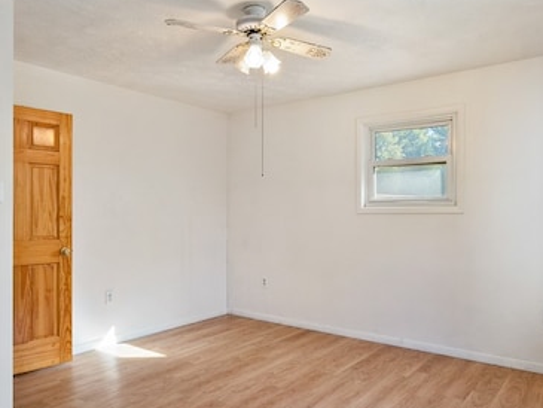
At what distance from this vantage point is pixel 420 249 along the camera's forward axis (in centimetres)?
391

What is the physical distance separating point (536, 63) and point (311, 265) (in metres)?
2.79

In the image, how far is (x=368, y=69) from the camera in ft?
12.1

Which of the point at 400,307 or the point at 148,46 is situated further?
the point at 400,307

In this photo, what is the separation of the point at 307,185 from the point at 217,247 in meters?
1.42

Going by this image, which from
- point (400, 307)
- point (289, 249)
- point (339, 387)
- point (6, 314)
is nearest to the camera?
point (6, 314)

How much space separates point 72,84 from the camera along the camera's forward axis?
398cm

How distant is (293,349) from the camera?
402 centimetres

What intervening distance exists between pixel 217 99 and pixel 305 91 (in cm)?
99

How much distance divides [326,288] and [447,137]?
6.37ft

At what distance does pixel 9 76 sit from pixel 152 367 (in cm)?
235

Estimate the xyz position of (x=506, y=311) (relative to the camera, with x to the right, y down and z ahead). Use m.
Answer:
(1.92, 0.88, 3.42)

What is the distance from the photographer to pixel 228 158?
5505 mm

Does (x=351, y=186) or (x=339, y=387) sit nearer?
(x=339, y=387)

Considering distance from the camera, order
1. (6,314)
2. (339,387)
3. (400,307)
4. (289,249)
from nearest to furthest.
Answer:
(6,314), (339,387), (400,307), (289,249)

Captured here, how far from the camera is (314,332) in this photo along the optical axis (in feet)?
15.0

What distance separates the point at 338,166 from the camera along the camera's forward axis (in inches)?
178

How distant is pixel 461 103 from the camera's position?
367 cm

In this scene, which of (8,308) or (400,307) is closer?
(8,308)

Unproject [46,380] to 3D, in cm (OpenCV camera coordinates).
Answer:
(-169, 134, 338)

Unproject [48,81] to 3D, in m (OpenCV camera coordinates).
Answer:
(-1.87, -1.03, 3.81)

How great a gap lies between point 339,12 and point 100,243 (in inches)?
116

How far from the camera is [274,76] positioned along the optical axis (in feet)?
13.0
